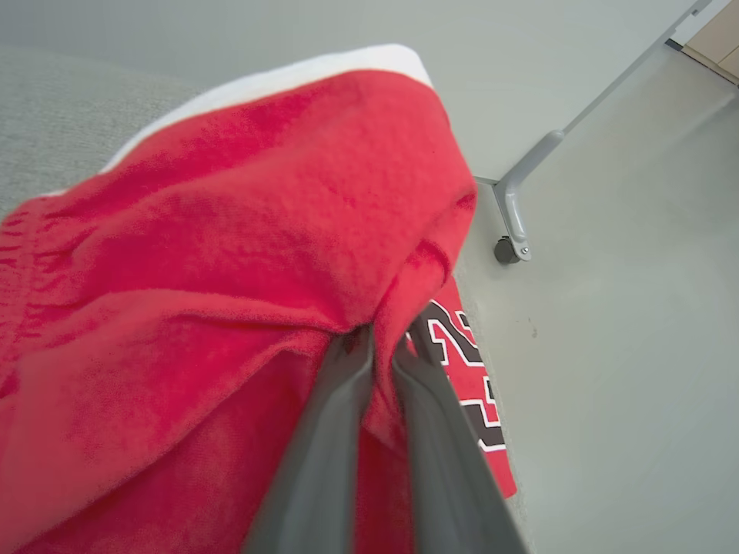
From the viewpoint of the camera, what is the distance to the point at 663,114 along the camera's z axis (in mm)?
1729

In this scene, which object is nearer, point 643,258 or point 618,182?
point 643,258

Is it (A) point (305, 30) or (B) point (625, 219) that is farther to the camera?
(B) point (625, 219)

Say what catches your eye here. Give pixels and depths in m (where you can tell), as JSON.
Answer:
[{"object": "garment", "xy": [197, 292]}, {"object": "wheeled metal leg", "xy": [509, 207], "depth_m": 0.847}]

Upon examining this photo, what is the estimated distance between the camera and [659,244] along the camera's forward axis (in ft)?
3.827

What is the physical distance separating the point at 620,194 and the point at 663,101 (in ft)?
3.461

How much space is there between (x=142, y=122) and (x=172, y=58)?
0.365m

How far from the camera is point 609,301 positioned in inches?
37.15

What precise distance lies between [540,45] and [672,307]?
0.859 m

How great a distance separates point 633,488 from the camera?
2.369ft

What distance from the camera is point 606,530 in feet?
2.117

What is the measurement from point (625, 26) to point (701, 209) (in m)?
1.228

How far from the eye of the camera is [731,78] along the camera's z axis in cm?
264.4

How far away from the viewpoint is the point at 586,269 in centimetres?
96.2

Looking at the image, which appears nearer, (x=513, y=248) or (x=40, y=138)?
(x=40, y=138)

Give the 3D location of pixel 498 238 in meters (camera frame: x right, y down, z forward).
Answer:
(0.297, -0.088, 0.885)

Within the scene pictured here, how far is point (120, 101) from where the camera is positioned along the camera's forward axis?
0.787 ft

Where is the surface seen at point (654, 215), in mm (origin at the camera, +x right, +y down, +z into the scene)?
(938, -204, 1245)
